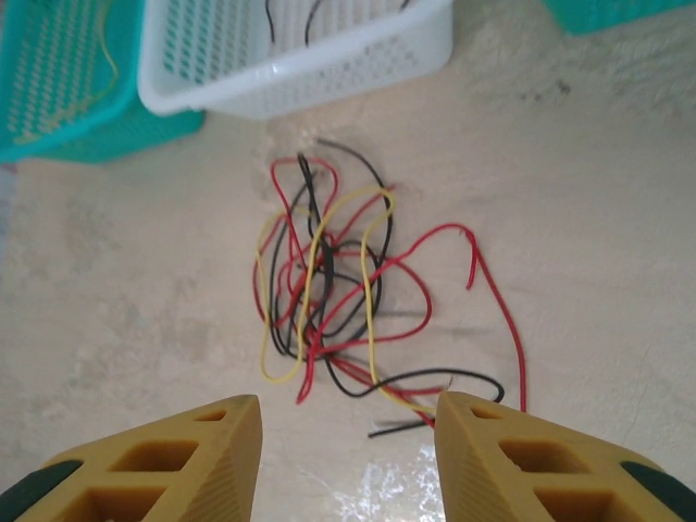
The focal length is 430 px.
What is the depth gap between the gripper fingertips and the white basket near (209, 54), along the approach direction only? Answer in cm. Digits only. 35.6
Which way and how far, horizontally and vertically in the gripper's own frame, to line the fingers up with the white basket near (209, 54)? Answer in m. left: 0.128, up: 0.064
